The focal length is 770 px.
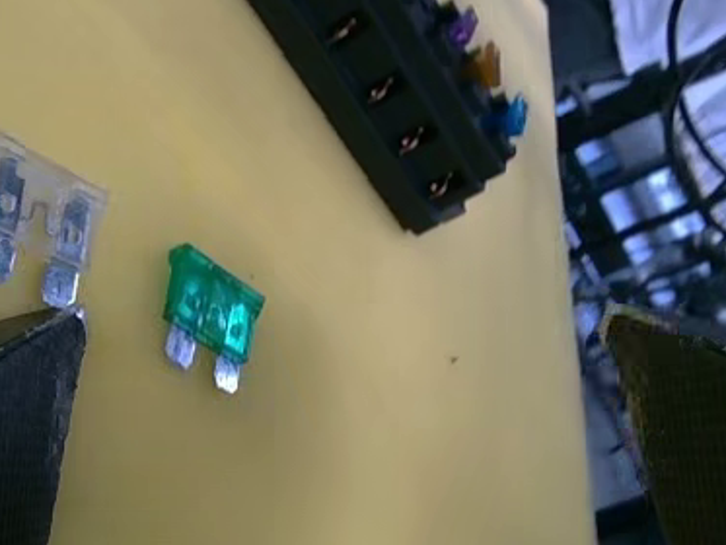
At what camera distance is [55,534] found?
0.278 feet

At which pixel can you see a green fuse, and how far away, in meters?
[211, 312], 0.118 meters

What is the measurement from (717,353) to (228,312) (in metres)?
0.070

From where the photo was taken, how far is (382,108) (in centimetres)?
18.7

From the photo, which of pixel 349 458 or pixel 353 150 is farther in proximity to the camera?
pixel 353 150

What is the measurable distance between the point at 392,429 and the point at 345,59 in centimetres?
8.6

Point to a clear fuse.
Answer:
(36, 224)

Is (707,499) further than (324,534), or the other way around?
(324,534)

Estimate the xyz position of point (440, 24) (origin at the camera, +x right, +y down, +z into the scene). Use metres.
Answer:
(0.019, -0.061, 0.189)

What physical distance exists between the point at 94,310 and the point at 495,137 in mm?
123

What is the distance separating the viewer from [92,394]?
9.7 cm

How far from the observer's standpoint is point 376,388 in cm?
16.3

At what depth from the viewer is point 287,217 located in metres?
0.160

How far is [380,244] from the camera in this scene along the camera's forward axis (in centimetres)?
19.7

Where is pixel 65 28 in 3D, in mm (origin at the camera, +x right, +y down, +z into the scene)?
(-48, -40, 118)

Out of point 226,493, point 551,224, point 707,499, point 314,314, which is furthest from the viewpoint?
point 551,224

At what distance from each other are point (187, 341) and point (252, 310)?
17 millimetres

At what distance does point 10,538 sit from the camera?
70 mm

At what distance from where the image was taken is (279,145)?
6.71 inches
